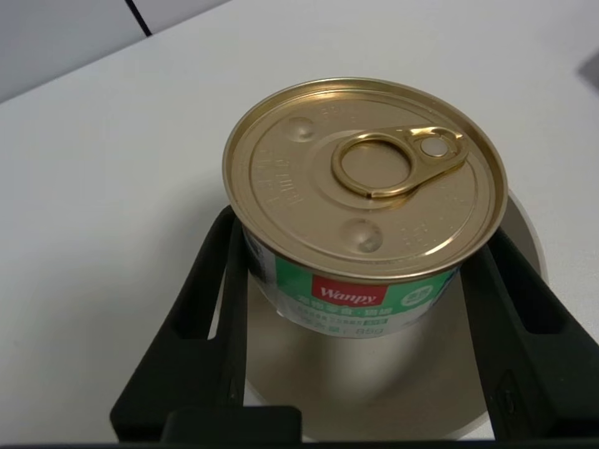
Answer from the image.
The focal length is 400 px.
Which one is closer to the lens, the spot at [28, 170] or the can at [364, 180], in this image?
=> the can at [364, 180]
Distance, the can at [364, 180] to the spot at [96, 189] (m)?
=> 0.20 m
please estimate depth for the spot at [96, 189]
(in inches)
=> 10 in
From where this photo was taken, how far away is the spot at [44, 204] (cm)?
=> 25 cm
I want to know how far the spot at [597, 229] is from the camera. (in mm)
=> 205 mm
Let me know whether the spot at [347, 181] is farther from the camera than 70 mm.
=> yes
